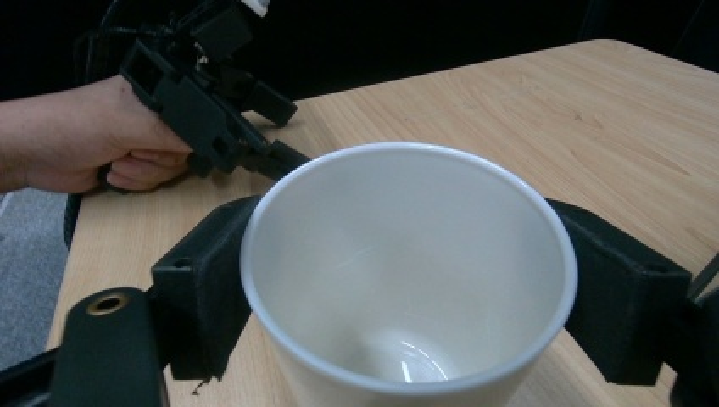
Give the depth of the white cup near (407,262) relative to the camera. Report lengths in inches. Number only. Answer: 5.1
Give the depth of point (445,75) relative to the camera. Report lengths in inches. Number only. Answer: 15.8
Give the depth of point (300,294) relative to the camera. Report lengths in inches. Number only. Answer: 4.3
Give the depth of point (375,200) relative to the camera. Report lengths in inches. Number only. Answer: 4.5
